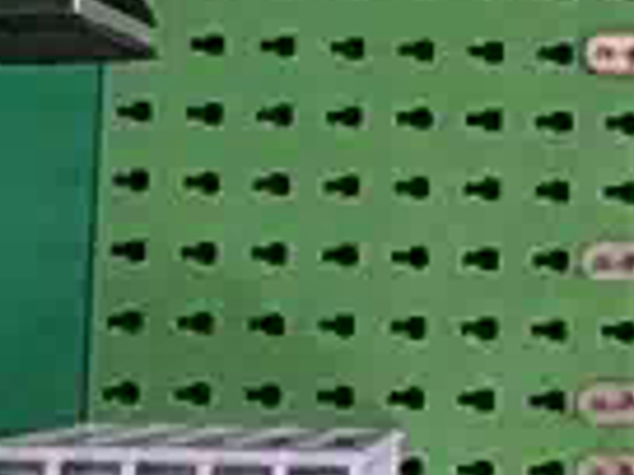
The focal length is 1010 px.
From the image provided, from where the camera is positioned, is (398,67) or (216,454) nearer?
(216,454)

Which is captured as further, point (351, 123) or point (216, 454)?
point (351, 123)

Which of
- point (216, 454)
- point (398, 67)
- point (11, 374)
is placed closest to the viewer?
point (216, 454)

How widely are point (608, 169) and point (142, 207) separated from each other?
1.088ft

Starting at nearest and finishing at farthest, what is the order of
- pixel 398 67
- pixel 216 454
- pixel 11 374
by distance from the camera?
pixel 216 454, pixel 11 374, pixel 398 67

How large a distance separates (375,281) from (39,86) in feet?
0.811

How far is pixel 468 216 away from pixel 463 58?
115 millimetres

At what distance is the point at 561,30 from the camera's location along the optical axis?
0.714 metres

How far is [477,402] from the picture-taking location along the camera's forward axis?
713 millimetres

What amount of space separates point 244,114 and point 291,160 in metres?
0.047

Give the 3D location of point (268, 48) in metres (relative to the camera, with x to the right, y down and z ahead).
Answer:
(-0.031, -0.137, 0.768)

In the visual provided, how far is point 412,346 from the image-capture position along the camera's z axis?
28.14 inches

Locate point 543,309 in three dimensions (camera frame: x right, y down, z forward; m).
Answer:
(0.159, 0.051, 0.698)

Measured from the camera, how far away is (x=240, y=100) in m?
0.758

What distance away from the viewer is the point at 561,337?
701mm

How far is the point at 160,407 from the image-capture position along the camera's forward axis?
74.9 centimetres

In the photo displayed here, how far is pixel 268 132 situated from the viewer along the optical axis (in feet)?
2.466

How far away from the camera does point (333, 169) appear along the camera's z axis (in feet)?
2.422

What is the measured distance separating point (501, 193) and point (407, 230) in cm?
7.1

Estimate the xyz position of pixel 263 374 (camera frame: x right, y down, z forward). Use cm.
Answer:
(-3.4, 9.7, 73.6)

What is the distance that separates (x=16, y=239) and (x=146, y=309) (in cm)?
11.8

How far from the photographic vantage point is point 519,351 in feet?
2.294
